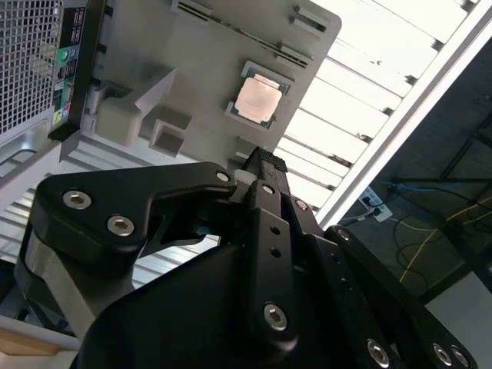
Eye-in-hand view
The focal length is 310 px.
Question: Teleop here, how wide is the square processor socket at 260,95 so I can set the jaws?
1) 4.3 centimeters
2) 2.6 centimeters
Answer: 1

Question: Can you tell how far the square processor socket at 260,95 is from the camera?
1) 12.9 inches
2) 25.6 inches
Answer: 1

